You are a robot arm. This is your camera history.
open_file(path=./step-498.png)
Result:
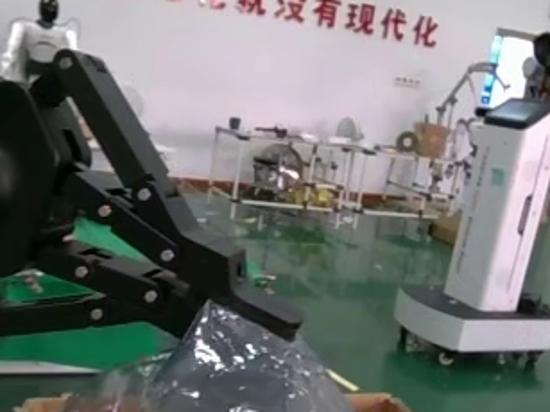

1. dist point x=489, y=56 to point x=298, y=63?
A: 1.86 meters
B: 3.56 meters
A
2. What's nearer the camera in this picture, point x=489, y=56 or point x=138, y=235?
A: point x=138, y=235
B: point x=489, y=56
A
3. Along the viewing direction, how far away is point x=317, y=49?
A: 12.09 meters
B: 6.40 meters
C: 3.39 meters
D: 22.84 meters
B
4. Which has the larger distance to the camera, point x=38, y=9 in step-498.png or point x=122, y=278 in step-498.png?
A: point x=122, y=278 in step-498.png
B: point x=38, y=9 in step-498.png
B
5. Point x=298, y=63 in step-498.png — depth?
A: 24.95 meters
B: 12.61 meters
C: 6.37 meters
C
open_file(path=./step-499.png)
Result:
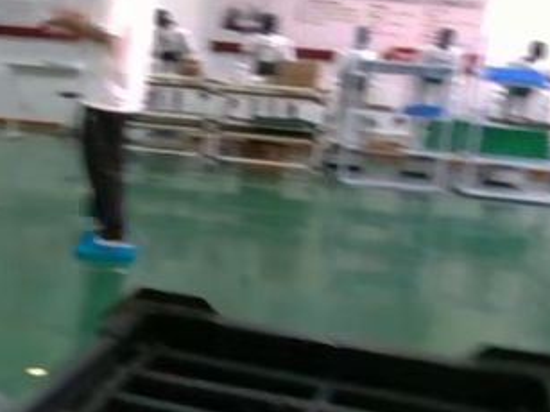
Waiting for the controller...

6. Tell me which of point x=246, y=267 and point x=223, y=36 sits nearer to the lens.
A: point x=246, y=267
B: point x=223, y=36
A
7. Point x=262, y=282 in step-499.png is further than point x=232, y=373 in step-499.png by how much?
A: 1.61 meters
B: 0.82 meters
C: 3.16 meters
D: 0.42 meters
C
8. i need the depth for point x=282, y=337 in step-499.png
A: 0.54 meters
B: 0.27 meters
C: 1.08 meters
A
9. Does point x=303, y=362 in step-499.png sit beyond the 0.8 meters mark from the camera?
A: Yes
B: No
B
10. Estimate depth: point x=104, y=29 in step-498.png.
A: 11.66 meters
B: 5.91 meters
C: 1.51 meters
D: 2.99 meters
B
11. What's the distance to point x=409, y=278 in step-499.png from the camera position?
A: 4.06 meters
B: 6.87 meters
A
